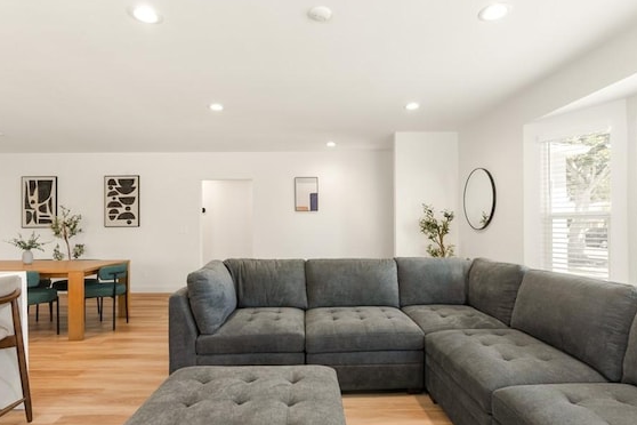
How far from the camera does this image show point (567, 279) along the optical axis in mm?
2177

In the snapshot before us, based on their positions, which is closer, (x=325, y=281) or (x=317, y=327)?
(x=317, y=327)

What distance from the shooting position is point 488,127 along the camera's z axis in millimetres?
4159

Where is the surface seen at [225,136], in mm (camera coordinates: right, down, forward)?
(-1335, -1088, 4969)

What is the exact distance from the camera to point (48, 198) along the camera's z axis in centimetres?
599

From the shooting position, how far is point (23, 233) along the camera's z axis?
5987 millimetres

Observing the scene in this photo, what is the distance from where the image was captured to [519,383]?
1.66m

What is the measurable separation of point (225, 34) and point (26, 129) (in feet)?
12.9

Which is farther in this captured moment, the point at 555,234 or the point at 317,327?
the point at 555,234

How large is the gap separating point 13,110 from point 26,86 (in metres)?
1.00

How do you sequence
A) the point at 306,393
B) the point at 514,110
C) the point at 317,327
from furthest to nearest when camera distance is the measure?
the point at 514,110
the point at 317,327
the point at 306,393

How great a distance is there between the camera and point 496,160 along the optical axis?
401 centimetres

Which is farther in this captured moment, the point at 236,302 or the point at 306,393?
the point at 236,302

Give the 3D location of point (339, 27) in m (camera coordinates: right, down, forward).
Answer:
(0.13, -1.15, 2.17)

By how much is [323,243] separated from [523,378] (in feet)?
14.6

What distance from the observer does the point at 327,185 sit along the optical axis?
239 inches

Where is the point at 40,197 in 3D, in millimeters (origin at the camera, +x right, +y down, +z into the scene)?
(-4834, -267, 5991)

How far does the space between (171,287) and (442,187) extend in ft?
15.6

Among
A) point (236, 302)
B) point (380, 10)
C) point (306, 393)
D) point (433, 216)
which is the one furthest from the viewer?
point (433, 216)

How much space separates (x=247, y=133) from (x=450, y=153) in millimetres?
2862

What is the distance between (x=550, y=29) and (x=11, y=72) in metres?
3.98

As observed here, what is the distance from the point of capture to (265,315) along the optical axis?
9.04 feet

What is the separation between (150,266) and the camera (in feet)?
19.8
